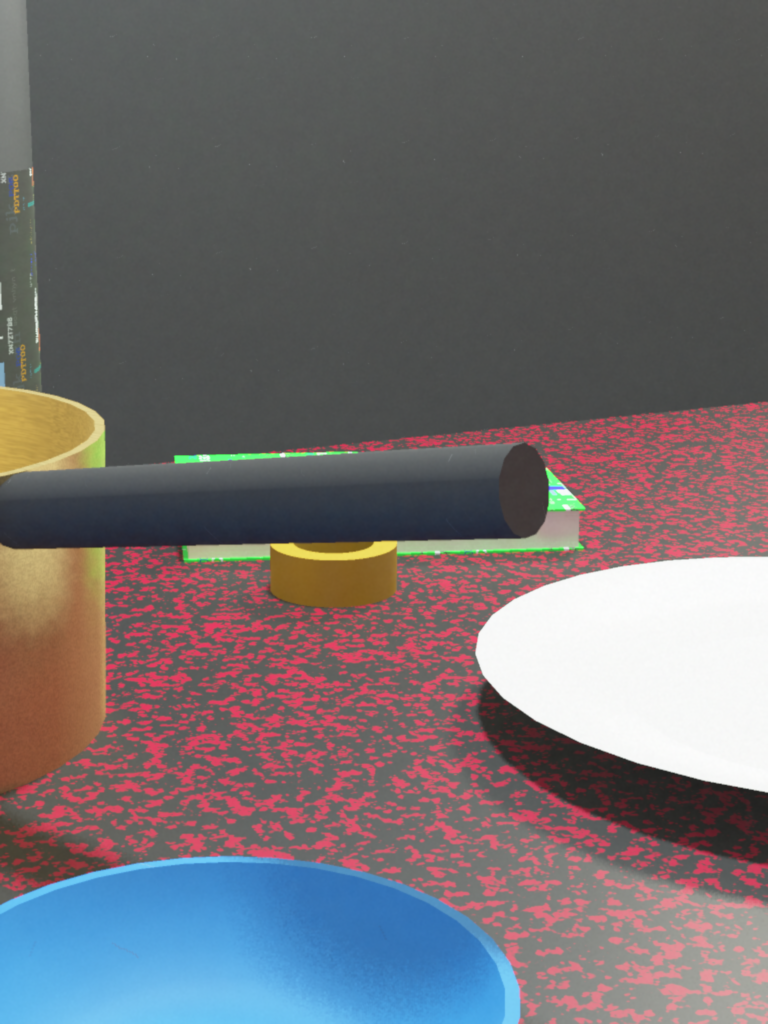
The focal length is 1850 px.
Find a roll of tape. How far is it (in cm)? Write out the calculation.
Pixel: (333, 574)
Opposite edges: (270, 576), (396, 573)
Apparent size = sqrt((396 - 270)**2 + (576 - 573)**2) = 126 px
Actual size ~ 4.9 cm
Depth = focal length * actual size / apparent size = 1850 * 4.9 / 126 = 71.9 cm
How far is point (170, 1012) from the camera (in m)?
0.412
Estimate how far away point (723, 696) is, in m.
0.610
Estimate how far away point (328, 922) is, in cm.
42.8
